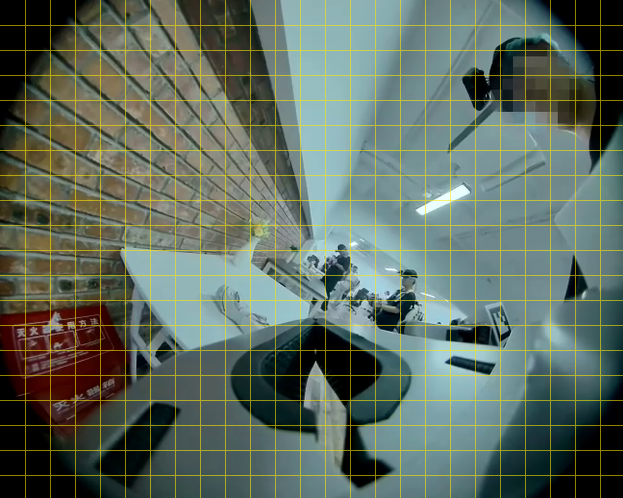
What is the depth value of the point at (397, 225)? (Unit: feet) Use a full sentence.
The camera sees the point at (397, 225) at a depth of 11.1 feet.

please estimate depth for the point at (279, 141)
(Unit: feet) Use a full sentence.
The z-distance from the camera to the point at (279, 141) is 2.1 feet.

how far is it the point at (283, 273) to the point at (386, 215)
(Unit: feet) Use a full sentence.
Between the point at (283, 273) and the point at (386, 215), the distance is 9.9 feet.

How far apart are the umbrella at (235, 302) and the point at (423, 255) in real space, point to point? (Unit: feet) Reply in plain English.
Straight-line distance, the umbrella at (235, 302) to the point at (423, 255): 14.1 feet.

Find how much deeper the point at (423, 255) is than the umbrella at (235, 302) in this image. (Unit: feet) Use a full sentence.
Along the depth axis, the point at (423, 255) lies beyond the umbrella at (235, 302) by 9.7 feet.

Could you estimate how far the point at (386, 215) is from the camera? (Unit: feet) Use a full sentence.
The distance from the camera to the point at (386, 215) is 11.1 feet.

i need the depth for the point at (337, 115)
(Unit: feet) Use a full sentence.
Relative to the camera, the point at (337, 115) sits at a depth of 2.1 feet.

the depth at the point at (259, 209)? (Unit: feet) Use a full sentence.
Relative to the camera, the point at (259, 209) sits at a depth of 2.9 feet.

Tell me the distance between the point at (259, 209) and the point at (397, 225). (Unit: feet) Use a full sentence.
distance from the point at (259, 209) to the point at (397, 225) is roughly 11.6 feet

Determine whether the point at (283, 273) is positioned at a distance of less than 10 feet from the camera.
yes

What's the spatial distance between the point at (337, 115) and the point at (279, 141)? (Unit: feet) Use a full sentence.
The straight-line distance between the point at (337, 115) and the point at (279, 141) is 1.2 feet.

